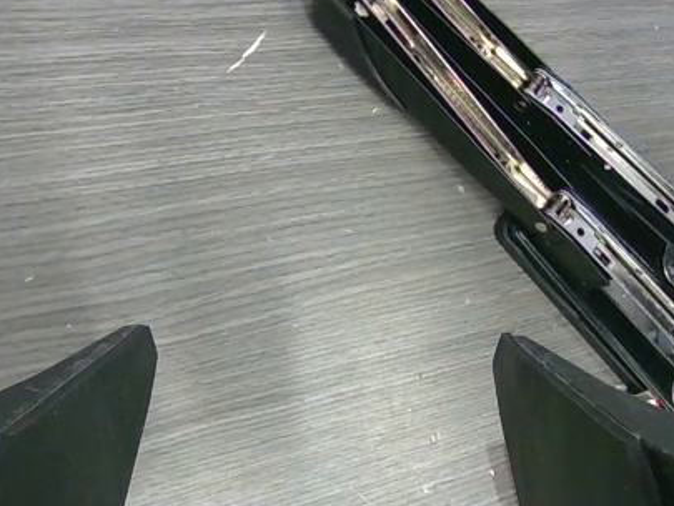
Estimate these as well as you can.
Q1. Let me know how far beyond the surface at column 172, row 496 the surface at column 380, row 242 sits along the viewing direction. I need it in mm. Just the number.
A1. 44

Q2. Let me know how far beyond the surface at column 193, row 390 the surface at column 398, row 193 sits along the viewing direction. I need it in mm. Just the number.
A2. 42

Q3. Need depth of the surface at column 473, row 473 from the camera. I need it in mm. Just the number.
A3. 290

Q4. Find the depth of the surface at column 275, row 84. I need it in mm. Just the number.
A4. 280

Q5. For this image, is the surface at column 245, row 312 less than 600mm away from the camera? (Y/N)
A5. Y

